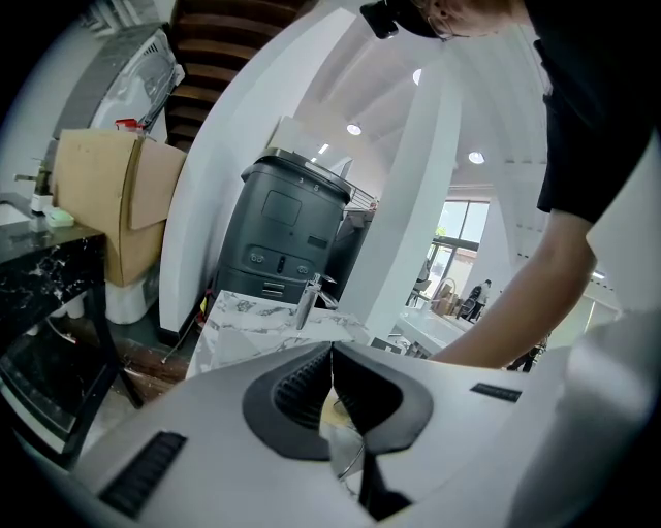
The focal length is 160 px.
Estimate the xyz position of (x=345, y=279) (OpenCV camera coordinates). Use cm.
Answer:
(11.0, 10.1, 110.1)

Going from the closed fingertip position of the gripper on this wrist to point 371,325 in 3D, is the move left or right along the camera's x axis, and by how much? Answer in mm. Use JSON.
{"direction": "right", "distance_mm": 171}

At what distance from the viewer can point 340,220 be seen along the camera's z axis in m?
0.84

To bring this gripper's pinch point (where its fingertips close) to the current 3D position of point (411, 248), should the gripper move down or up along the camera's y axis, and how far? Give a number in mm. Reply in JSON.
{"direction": "up", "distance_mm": 128}

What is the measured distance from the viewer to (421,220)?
0.58 metres

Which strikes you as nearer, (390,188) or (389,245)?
(389,245)

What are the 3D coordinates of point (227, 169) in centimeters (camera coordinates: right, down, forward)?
(-53.0, -50.2, 64.9)

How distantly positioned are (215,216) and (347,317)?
34.34 inches

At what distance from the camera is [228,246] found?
25.23 inches

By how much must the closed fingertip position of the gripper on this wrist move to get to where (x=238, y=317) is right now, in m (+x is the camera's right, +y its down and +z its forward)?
(-0.246, 0.080, 0.250)

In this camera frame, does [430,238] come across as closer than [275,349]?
No

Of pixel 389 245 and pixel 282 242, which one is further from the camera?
pixel 282 242

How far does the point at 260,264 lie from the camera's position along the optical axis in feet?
2.23

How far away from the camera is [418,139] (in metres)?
0.58

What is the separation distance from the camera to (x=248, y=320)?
0.37 metres

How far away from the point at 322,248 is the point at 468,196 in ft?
20.30

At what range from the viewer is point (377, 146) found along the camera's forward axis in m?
4.43

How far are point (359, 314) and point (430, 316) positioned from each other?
80.7 cm

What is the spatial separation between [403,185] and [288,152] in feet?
1.70

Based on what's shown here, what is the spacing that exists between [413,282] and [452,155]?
2.247 feet

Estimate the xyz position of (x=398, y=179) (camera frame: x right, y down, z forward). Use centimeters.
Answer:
(32.9, -41.7, 66.3)

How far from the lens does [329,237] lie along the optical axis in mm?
812

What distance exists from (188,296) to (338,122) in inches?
225.29

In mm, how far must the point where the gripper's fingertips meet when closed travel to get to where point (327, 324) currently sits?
424

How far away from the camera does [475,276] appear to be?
367.4cm
